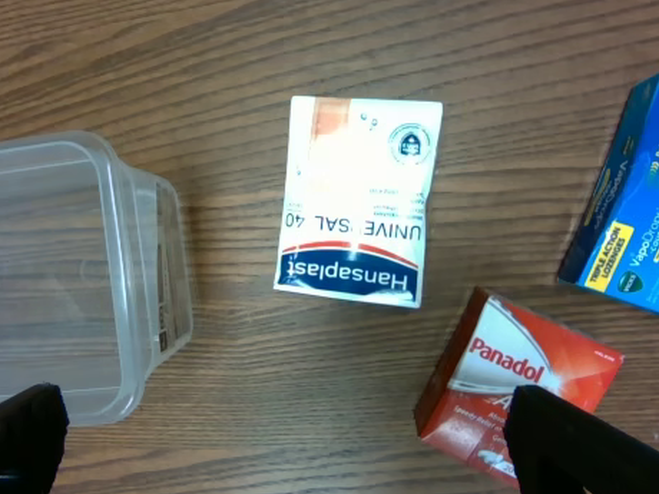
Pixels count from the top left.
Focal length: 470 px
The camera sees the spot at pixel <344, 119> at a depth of 25 centimeters.
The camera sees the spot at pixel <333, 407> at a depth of 29 centimeters.
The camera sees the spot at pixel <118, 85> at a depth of 29 centimeters.
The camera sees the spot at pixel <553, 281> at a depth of 28 centimeters.
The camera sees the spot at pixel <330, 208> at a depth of 25 centimeters.
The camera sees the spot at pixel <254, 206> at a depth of 29 centimeters.
